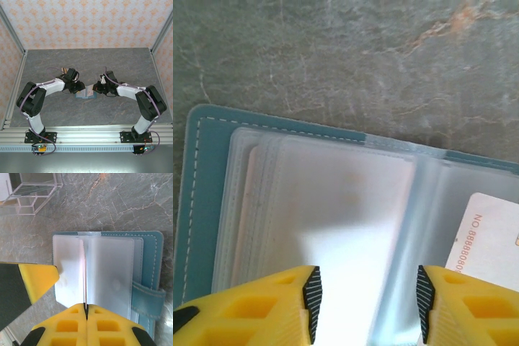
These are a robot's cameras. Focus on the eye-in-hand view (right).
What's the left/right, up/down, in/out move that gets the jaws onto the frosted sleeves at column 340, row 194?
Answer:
You'd move 0.4 inches left, 0.8 inches up and 0.8 inches forward.
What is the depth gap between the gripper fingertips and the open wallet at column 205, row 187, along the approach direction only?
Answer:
Something like 0.2 inches.
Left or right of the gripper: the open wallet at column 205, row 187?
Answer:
It's left for the open wallet at column 205, row 187.
